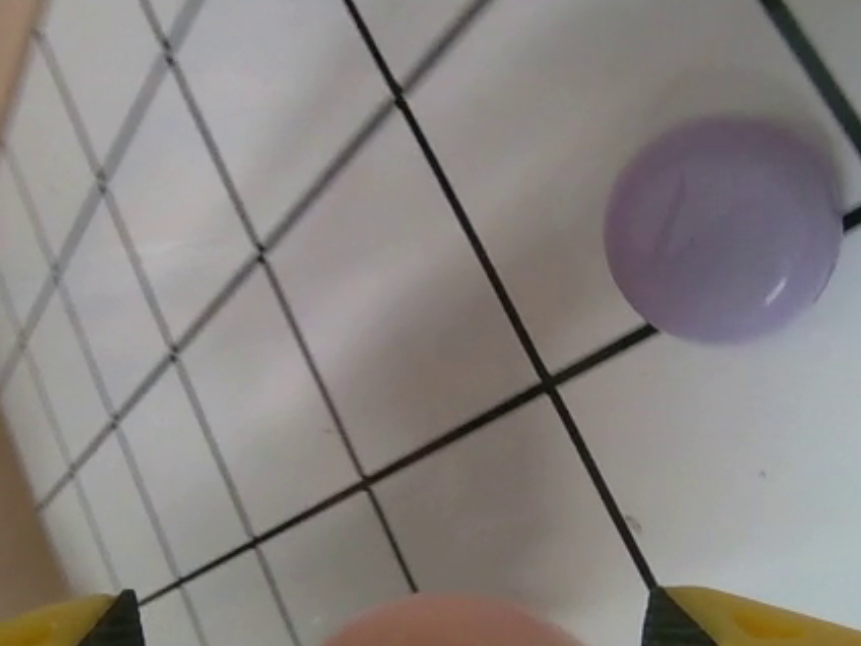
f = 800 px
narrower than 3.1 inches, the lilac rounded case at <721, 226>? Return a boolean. true
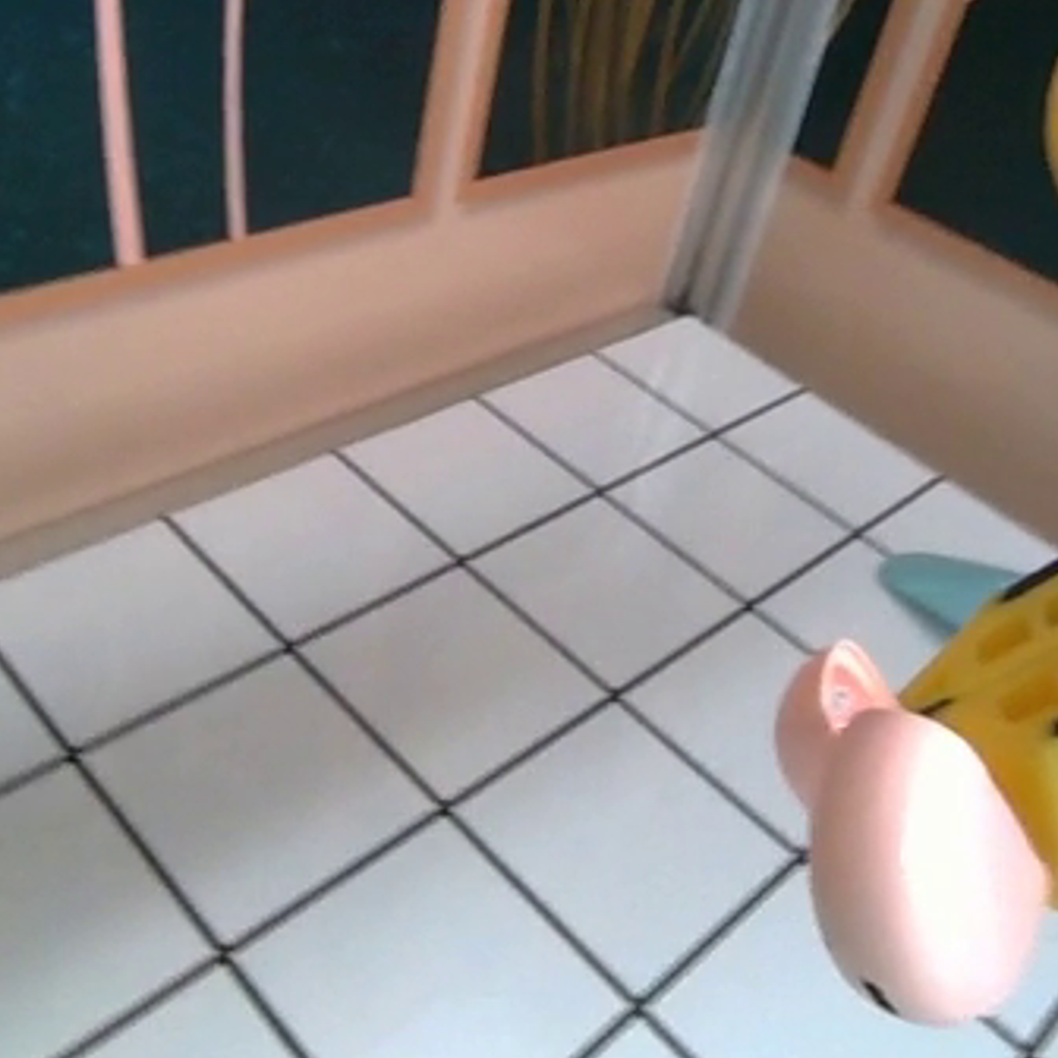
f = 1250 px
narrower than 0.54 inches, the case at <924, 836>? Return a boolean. false
